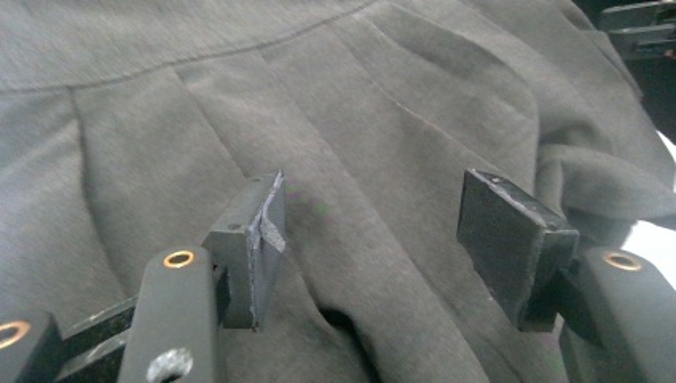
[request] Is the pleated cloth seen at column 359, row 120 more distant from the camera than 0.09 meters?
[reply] yes
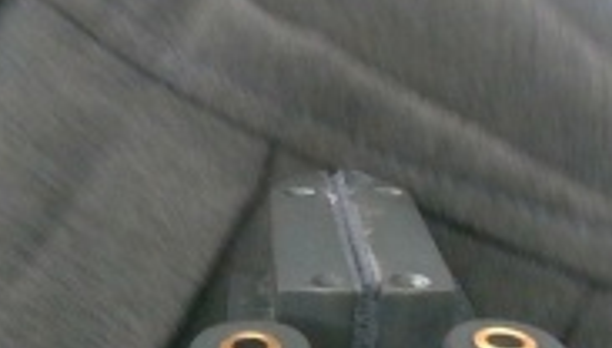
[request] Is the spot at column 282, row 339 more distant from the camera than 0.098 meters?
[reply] no
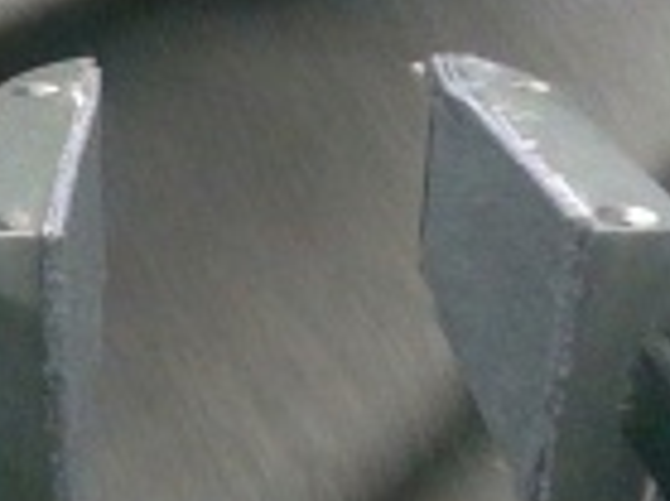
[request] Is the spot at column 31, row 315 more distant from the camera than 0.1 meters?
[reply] no
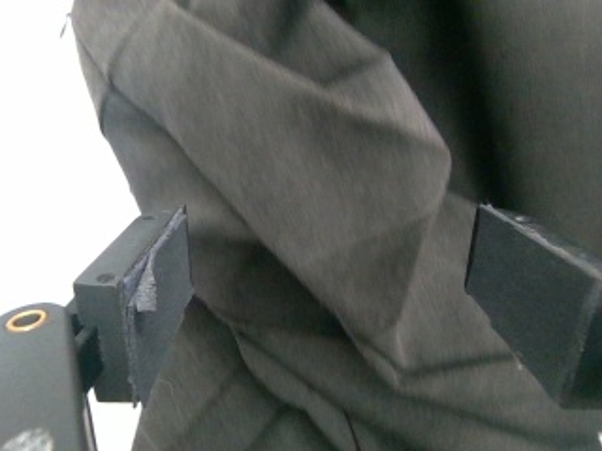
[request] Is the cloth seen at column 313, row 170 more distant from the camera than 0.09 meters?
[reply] yes
